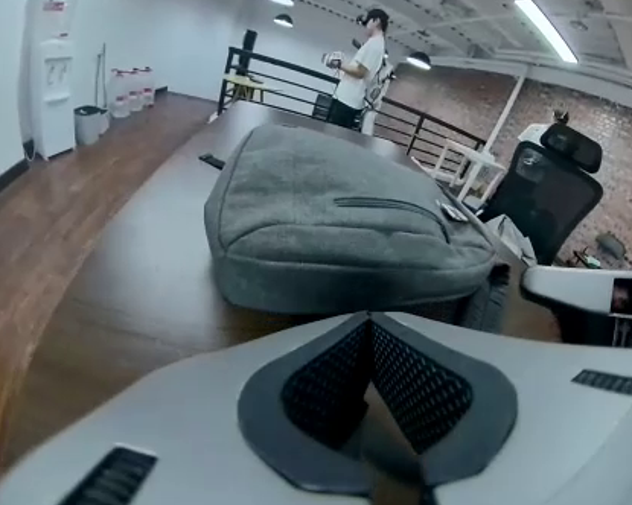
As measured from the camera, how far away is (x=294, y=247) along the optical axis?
0.679 feet

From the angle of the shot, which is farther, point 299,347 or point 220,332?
point 220,332

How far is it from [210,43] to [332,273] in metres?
4.819

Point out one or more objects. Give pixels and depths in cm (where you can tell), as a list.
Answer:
- backpack (343, 230): 22.1 cm
- office chair (552, 184): 72.9 cm
- distant person (366, 67)

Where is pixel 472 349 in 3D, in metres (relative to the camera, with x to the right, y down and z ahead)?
(0.048, 0.035, 0.064)

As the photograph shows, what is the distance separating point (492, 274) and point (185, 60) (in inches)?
184.74

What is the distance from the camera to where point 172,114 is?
2.366 m

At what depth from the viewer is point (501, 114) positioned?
2.520 m

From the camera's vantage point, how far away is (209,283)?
25.1cm

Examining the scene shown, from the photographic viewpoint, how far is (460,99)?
330.6 centimetres

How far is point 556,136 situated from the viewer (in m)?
0.647

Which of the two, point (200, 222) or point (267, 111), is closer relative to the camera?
point (200, 222)

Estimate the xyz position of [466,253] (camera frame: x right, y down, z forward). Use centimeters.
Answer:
(21.3, 1.0, 28.8)

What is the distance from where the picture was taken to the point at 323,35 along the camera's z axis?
12.463ft

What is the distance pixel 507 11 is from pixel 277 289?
4.197 meters

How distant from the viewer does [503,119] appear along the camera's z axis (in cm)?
252.6

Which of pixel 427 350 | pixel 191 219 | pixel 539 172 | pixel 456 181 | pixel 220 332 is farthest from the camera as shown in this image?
pixel 456 181

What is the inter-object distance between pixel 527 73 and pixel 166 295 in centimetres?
480.8
